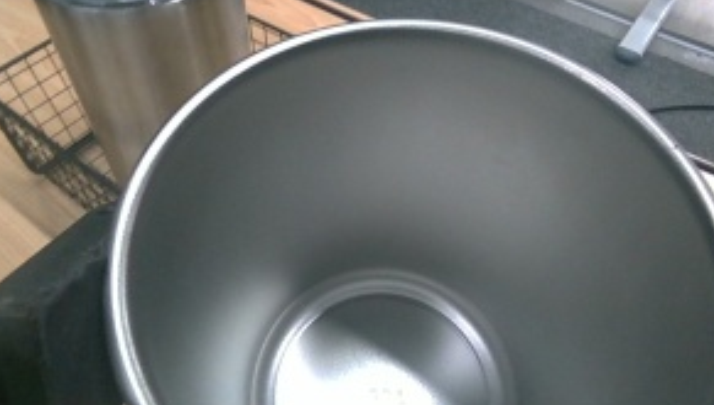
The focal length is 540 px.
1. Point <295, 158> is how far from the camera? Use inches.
It's about 3.7 in away.
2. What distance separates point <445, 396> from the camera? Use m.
Roughly 0.106 m from the viewpoint.
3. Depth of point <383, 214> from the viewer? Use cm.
The depth is 10.9 cm.
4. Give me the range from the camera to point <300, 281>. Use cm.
Point <300, 281> sits about 11.1 cm away.
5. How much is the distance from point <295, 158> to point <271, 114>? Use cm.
Looks like 1.0 cm.
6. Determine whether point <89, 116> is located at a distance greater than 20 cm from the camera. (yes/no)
yes
